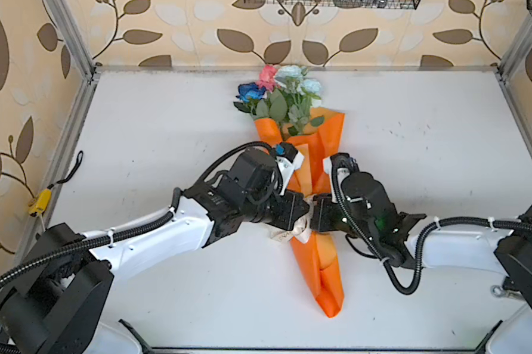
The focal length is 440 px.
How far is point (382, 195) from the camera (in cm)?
70.4
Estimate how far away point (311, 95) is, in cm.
112.5
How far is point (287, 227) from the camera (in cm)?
73.8
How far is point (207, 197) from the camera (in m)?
0.642
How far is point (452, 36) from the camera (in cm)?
117.9
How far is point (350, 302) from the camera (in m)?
0.843
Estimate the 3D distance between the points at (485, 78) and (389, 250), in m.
0.751
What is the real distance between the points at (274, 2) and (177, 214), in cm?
70.6
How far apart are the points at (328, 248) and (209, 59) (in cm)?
65.6
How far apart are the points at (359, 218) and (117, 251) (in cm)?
39.9
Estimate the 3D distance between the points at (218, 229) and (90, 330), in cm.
20.9
